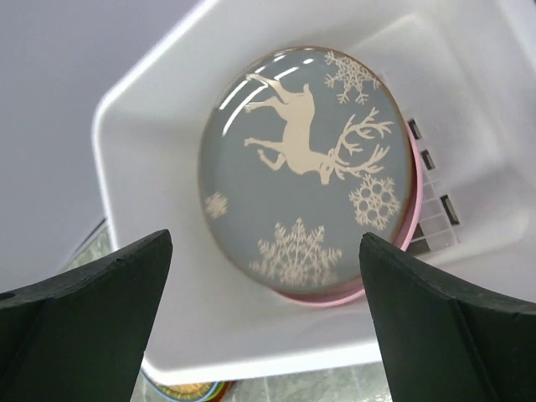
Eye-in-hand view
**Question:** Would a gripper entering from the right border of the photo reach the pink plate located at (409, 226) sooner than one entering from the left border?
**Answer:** yes

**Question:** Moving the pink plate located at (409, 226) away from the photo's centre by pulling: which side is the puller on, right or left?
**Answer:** right

